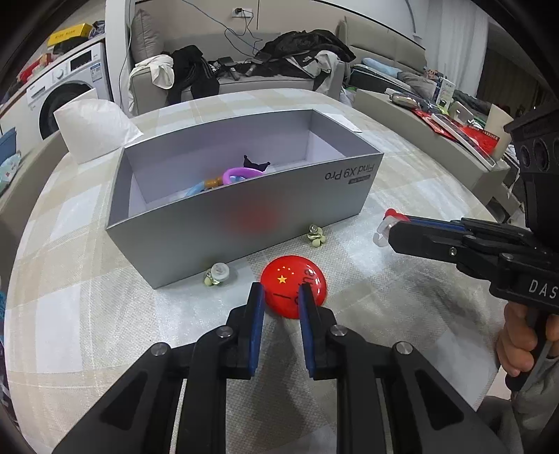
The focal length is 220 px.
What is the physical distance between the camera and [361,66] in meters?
1.486

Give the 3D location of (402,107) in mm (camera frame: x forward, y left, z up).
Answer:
(349, -271, 289)

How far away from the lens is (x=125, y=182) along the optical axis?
123 mm

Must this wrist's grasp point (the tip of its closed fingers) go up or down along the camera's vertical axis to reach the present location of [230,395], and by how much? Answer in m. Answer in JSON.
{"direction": "down", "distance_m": 0.051}

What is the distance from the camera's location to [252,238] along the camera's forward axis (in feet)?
0.454

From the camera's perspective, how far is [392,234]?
0.358 ft

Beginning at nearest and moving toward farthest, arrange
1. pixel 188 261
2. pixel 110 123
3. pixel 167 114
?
pixel 188 261, pixel 110 123, pixel 167 114

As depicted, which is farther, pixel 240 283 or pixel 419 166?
pixel 419 166

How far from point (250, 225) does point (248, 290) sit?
0.136 feet

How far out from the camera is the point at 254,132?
0.592 ft

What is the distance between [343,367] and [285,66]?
155.3 cm

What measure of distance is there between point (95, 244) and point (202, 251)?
124 millimetres

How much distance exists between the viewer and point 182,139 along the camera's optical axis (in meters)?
0.153

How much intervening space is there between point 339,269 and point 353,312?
3.4 cm

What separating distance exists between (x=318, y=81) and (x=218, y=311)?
1500mm

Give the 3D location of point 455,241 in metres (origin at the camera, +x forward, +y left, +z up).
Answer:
(0.086, -0.093, -0.002)

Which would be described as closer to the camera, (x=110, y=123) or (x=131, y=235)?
(x=131, y=235)

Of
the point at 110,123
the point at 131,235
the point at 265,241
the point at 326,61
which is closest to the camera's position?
the point at 131,235

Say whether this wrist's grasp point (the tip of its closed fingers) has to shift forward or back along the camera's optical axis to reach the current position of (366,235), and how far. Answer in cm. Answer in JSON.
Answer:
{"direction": "forward", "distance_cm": 4.0}

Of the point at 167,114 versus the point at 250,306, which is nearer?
the point at 250,306

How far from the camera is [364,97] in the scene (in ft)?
1.310

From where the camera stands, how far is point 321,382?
3.92 inches

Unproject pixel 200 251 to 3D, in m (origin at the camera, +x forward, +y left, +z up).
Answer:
(0.123, 0.047, -0.008)

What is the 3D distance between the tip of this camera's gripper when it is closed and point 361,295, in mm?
57

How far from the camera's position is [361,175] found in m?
0.143

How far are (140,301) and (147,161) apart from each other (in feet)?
0.370

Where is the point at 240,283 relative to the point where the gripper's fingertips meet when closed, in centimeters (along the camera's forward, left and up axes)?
(0.7, 2.5, 0.6)
